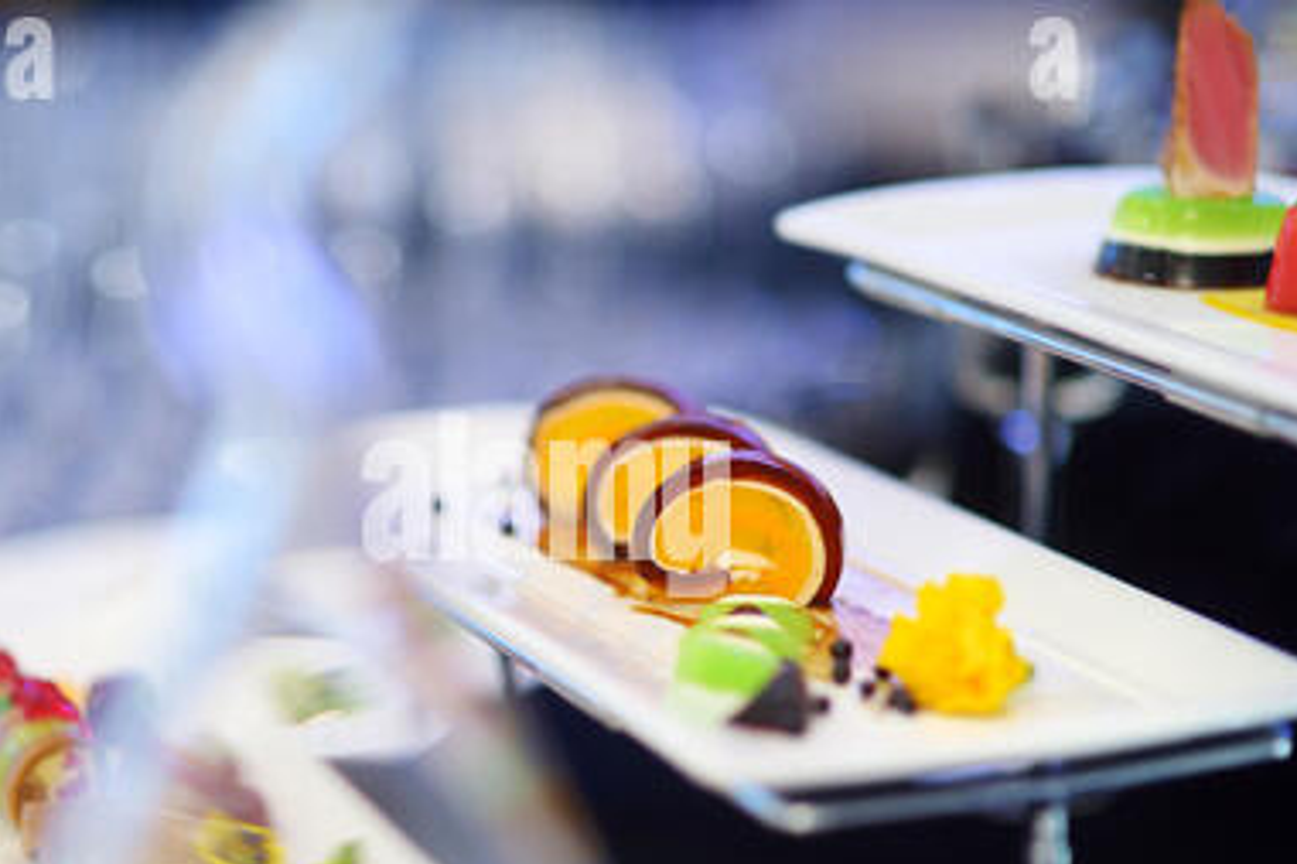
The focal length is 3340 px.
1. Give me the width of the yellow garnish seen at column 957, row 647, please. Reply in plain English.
0.031 metres, roughly.
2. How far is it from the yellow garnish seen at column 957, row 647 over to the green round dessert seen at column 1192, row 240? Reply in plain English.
Estimated: 0.151 metres.
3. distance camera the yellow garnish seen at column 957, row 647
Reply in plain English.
I'd estimate 0.740 metres.
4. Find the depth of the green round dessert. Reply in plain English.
About 0.831 metres from the camera.
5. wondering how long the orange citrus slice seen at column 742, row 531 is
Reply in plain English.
It's 0.049 metres long.
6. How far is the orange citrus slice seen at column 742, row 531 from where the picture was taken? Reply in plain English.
Around 0.796 metres.
